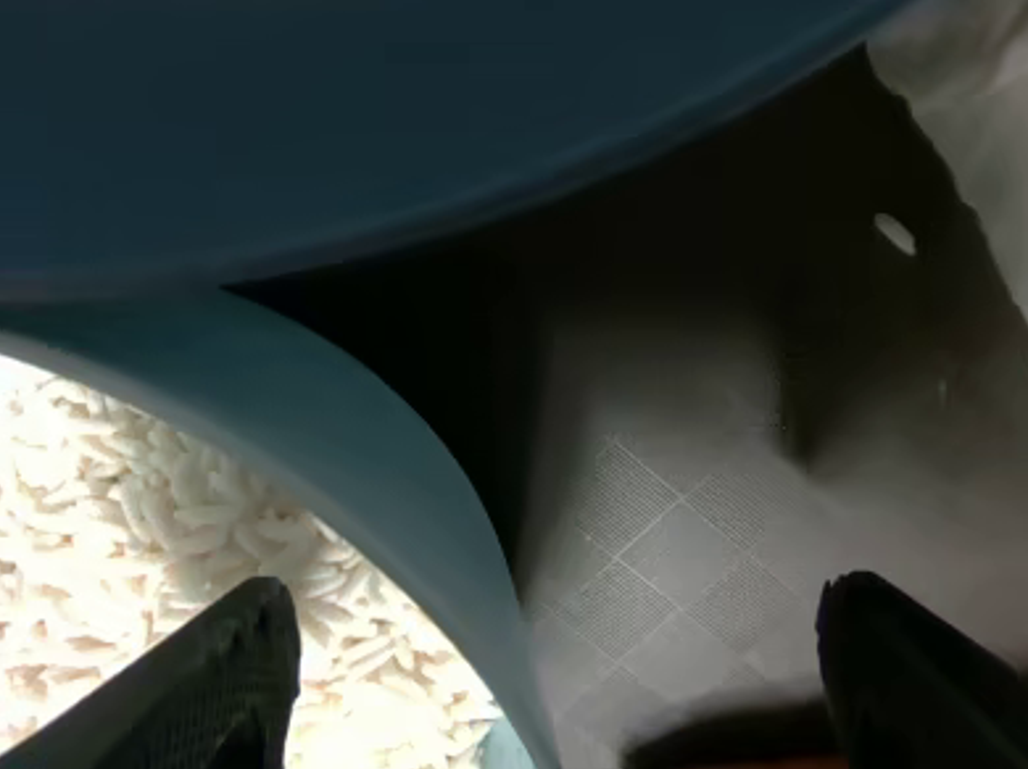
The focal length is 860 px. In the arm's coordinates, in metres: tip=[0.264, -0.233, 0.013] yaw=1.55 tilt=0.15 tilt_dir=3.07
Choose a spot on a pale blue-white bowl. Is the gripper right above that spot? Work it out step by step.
Pale blue-white bowl: pixel (423, 512)
Spot straight below the gripper: (551, 517)
Gap right in the image ≈ -0.011 m
Gap up in the image ≈ 0.021 m
Image right, in the arm's axes = (cos(yaw), sin(yaw)) = (cos(1.55), sin(1.55)) = (0.021, 1.000)
Image up, in the arm's axes = (-sin(yaw), cos(yaw)) = (-1.000, 0.021)
Move = gap right * image right + gap up * image up = -0.011 * (0.021, 1.000) + 0.021 * (-1.000, 0.021) = (-0.021, -0.011) m
New position = tip + move = (0.264, -0.233) + (-0.021, -0.011) = (0.243, -0.244) m
Distance to move = sqrt((-0.021)^2 + (-0.011)^2) = 0.024 m
Lined up (within 0.02 m)? 0.024 >= 0.02, so no
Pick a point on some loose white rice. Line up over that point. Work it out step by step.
Loose white rice: pixel (80, 541)
Spot straight below the gripper: (551, 517)
Gap right in the image ≈ -0.059 m
Gap up in the image ≈ 0.002 m
Image right, in the arm's axes = (cos(yaw), sin(yaw)) = (cos(1.55), sin(1.55)) = (0.021, 1.000)
Image up, in the arm's axes = (-sin(yaw), cos(yaw)) = (-1.000, 0.021)
Move = gap right * image right + gap up * image up = -0.059 * (0.021, 1.000) + 0.002 * (-1.000, 0.021) = (-0.003, -0.059) m
New position = tip + move = (0.264, -0.233) + (-0.003, -0.059) = (0.261, -0.292) m
Distance to move = sqrt((-0.003)^2 + (-0.059)^2) = 0.059 m
Lined up already (within 0.02 m)? 0.059 >= 0.02, so no
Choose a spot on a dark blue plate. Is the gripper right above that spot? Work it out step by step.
Dark blue plate: pixel (370, 25)
Spot straight below the gripper: (551, 517)
Gap right in the image ≈ -0.015 m
Gap up in the image ≈ 0.063 m
Image right, in the arm's axes = (cos(yaw), sin(yaw)) = (cos(1.55), sin(1.55)) = (0.021, 1.000)
Image up, in the arm's axes = (-sin(yaw), cos(yaw)) = (-1.000, 0.021)
Move = gap right * image right + gap up * image up = -0.015 * (0.021, 1.000) + 0.063 * (-1.000, 0.021) = (-0.063, -0.014) m
New position = tip + move = (0.264, -0.233) + (-0.063, -0.014) = (0.201, -0.247) m
Distance to move = sqrt((-0.063)^2 + (-0.014)^2) = 0.065 m
Lined up (within 0.02 m)? 0.065 >= 0.02, so no
